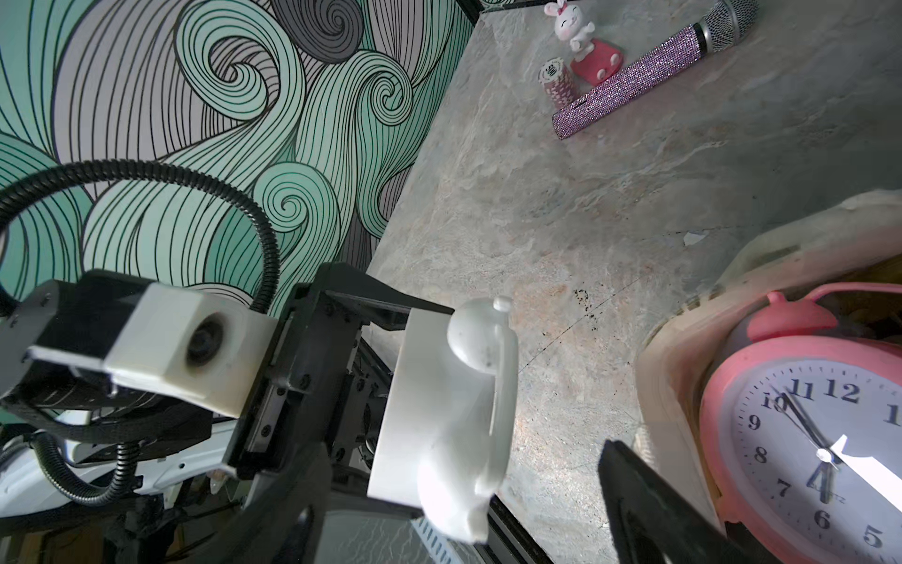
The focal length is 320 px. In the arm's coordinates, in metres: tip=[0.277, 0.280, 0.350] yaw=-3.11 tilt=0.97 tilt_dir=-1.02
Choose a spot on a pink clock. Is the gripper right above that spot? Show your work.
Pink clock: pixel (800, 424)
Spot straight below the gripper: (639, 413)
Error right in the picture ≈ 0.099 m
Error up in the picture ≈ 0.006 m (as if seen from straight overhead; perspective puts the point's pixel below the landing spot)
Picture right, in the arm's axes = (cos(yaw), sin(yaw)) = (cos(-3.11), sin(-3.11)) = (-1.000, -0.032)
Picture up, in the arm's axes = (-sin(yaw), cos(yaw)) = (0.032, -1.000)
Move = error right * picture right + error up * picture up = 0.099 * (-1.000, -0.032) + 0.006 * (0.032, -1.000) = (-0.099, -0.009) m
Goal = tip + move = (0.277, 0.280) + (-0.099, -0.009) = (0.178, 0.271) m
Length of the move = sqrt((-0.099)^2 + (-0.009)^2) = 0.099 m
Lined up (within 0.02 m)? 0.099 >= 0.02, so no
